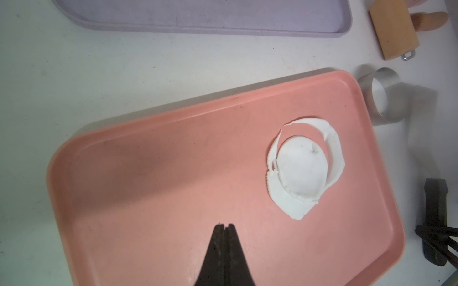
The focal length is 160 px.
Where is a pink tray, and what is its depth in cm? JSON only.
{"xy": [147, 180], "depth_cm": 16.5}
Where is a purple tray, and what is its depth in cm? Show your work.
Location: (296, 18)
Endpoints: (70, 18), (351, 18)
Span in the image = 351 - 70 = 281 px
Physical span ~ 37.8 cm
Distance from the camera = focal length * physical span / span in the image = 160 * 37.8 / 281 = 21.5 cm
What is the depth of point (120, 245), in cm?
15.4
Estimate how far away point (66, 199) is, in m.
0.145
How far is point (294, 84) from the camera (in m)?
0.214
